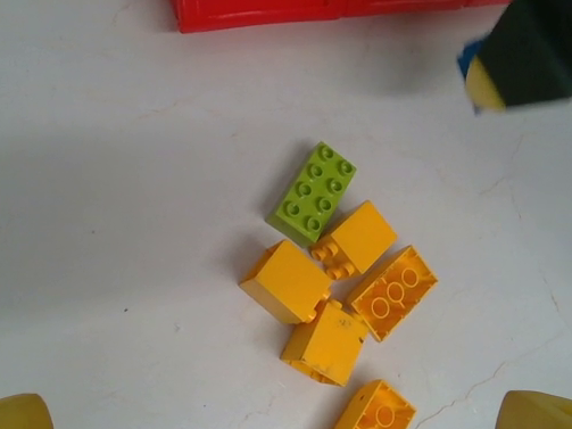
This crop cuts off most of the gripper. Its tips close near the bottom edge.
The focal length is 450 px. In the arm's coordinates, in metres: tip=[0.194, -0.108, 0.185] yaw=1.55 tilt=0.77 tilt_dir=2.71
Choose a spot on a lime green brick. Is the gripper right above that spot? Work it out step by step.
Lime green brick: at (313, 187)
Where the gripper would land: (161, 383)
Error right in the picture ~ 0.089 m
Error up in the picture ~ 0.119 m
Picture right, in the arm's axes = (cos(yaw), sin(yaw)) = (cos(1.55), sin(1.55)) = (0.021, 1.000)
Picture up, in the arm's axes = (-sin(yaw), cos(yaw)) = (-1.000, 0.021)
Move = error right * picture right + error up * picture up = 0.089 * (0.021, 1.000) + 0.119 * (-1.000, 0.021) = (-0.117, 0.091) m
Target = tip + move = (0.194, -0.108) + (-0.117, 0.091) = (0.077, -0.017) m
Length of the move = sqrt((-0.117)**2 + 0.091**2) = 0.148 m
Lined up (within 0.02 m)? 0.148 >= 0.02, so no
